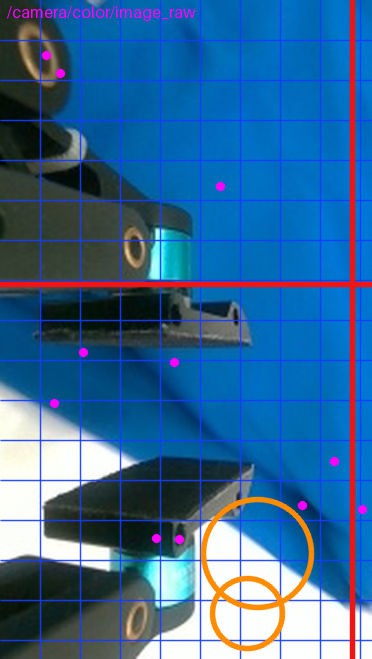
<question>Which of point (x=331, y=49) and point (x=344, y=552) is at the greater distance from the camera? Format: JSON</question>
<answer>{"answer": "point (x=331, y=49)"}</answer>
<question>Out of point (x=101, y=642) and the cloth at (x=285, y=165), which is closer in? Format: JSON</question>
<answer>{"answer": "point (x=101, y=642)"}</answer>
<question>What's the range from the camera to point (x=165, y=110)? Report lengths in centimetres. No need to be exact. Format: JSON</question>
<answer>{"answer_cm": 19}</answer>
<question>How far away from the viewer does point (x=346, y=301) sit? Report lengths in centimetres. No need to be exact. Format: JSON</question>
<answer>{"answer_cm": 22}</answer>
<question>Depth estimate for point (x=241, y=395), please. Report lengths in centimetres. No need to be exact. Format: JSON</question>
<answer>{"answer_cm": 18}</answer>
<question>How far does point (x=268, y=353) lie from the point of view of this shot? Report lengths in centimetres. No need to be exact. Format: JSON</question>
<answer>{"answer_cm": 19}</answer>
